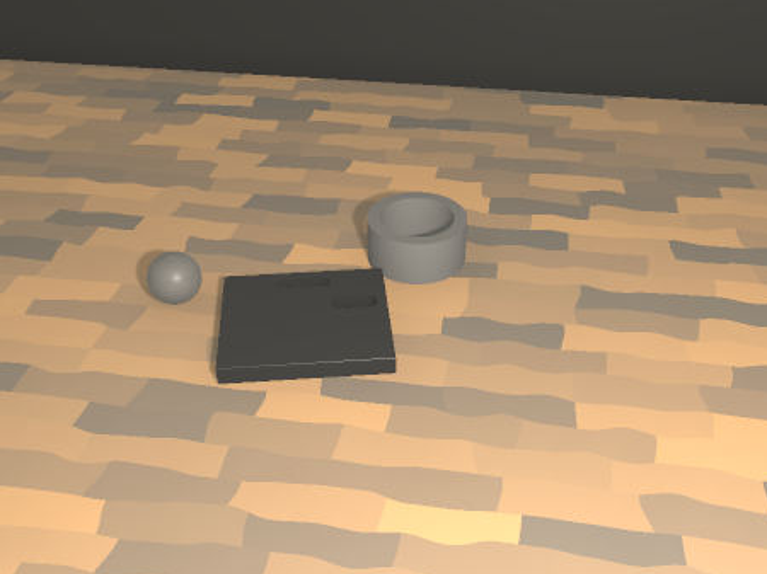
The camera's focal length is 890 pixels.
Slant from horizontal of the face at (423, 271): 90°
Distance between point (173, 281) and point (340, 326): 16.5 centimeters
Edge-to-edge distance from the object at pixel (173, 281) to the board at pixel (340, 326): 2.1 centimeters
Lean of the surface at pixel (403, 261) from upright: 0°
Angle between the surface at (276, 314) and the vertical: 90°
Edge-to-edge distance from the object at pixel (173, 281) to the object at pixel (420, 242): 17.1 centimeters
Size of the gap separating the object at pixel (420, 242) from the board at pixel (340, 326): 0.8 centimeters
